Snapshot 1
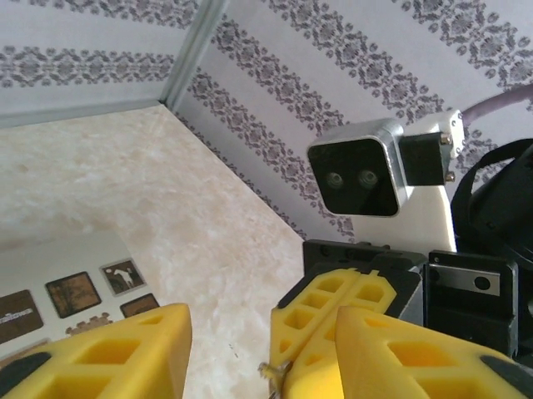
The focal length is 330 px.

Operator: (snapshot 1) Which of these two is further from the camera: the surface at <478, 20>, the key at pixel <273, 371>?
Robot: surface at <478, 20>
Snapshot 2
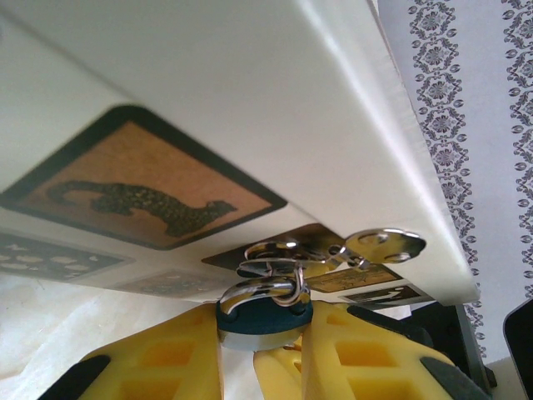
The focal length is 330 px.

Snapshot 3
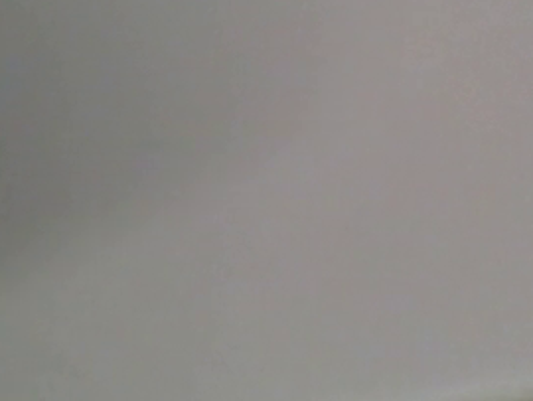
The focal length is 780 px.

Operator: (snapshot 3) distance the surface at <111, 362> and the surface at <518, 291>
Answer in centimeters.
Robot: 2.8
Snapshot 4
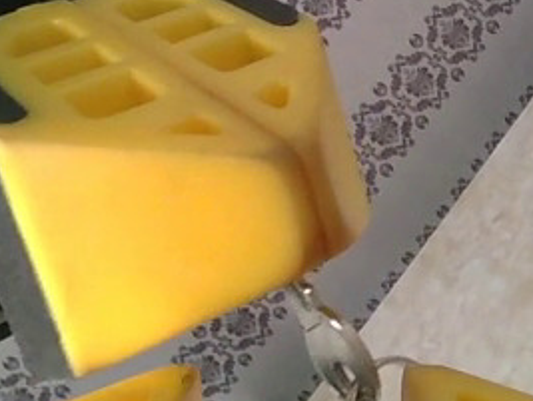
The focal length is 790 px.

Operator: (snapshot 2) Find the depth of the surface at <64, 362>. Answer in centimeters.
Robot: 12.0
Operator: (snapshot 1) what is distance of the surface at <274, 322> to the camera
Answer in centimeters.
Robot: 13.8
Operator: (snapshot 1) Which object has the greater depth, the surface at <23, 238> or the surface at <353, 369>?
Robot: surface at <23, 238>
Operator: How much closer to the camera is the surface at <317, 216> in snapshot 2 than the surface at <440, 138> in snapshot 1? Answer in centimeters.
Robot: 8.2
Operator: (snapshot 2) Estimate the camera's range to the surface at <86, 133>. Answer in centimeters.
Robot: 3.8
